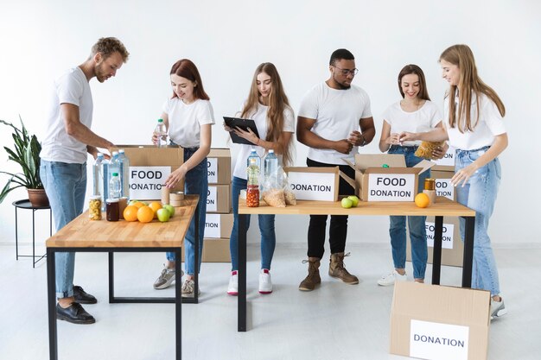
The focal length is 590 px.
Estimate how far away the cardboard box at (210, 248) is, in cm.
456.6
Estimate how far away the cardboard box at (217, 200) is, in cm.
453.1
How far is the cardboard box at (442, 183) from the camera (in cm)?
452.3
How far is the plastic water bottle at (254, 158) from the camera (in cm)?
349.1
